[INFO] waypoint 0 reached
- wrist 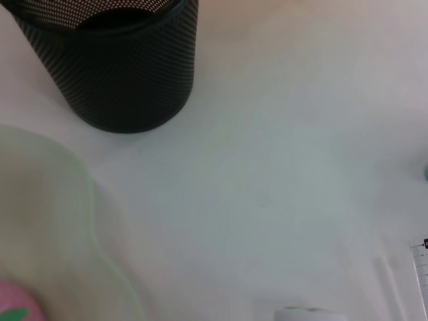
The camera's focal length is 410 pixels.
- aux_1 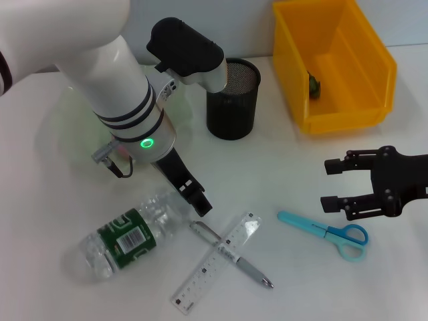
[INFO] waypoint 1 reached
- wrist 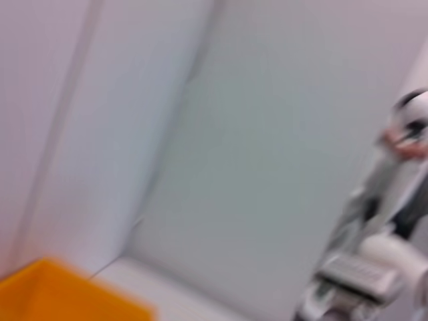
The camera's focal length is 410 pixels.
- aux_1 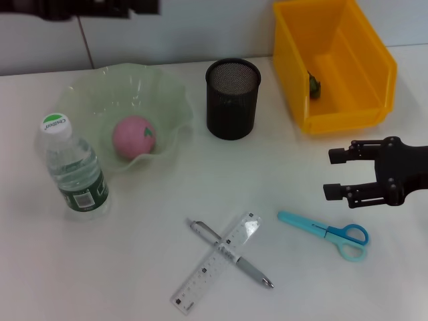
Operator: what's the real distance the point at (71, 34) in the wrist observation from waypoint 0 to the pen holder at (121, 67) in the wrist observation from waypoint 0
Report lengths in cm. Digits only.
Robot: 2.8
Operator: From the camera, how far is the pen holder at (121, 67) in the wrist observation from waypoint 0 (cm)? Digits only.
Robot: 16.7
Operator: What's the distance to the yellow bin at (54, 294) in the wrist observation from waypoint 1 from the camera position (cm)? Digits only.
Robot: 59.4
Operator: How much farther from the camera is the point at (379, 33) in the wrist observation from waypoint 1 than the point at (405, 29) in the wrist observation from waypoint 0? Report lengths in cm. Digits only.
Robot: 46.0
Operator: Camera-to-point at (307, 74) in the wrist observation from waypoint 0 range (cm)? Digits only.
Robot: 25.5
